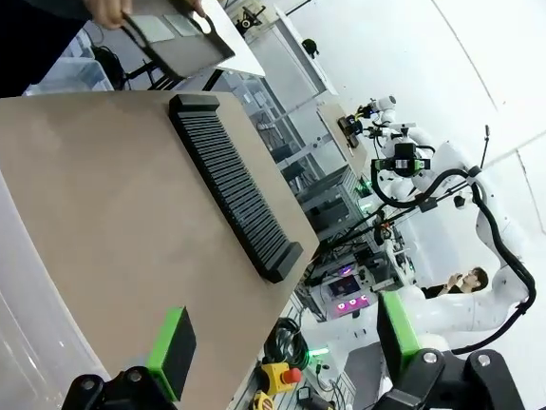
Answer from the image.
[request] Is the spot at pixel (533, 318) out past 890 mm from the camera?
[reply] yes
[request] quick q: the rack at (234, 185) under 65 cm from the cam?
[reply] no
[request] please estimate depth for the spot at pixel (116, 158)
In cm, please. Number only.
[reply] 55.1
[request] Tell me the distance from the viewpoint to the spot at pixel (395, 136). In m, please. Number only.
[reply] 0.900
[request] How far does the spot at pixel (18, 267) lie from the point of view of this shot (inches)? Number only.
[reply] 10.9
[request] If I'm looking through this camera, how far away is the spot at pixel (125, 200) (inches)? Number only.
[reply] 20.9
